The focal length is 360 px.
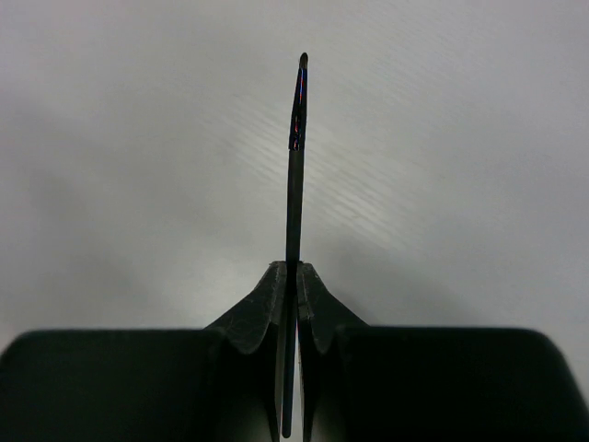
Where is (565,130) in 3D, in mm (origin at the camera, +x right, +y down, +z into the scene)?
(151, -49, 197)

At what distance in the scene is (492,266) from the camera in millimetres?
198

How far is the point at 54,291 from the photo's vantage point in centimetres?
23.5

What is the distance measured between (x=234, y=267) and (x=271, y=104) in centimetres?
10.2

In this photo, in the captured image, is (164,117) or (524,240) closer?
(524,240)

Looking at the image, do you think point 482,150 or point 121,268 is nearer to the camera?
point 482,150

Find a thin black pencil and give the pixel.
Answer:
[294,184]

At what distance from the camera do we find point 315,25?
221 mm

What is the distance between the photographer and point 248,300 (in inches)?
3.93

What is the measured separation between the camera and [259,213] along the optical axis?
0.718ft

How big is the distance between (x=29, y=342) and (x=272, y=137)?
7.77 inches

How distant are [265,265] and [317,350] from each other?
5.97 inches

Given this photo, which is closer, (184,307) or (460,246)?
(460,246)

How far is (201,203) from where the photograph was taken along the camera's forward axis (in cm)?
22.5

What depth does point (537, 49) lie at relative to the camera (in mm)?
202

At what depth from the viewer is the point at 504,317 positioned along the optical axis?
19.6cm

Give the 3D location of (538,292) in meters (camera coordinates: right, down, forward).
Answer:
(0.134, 0.039, 0.194)
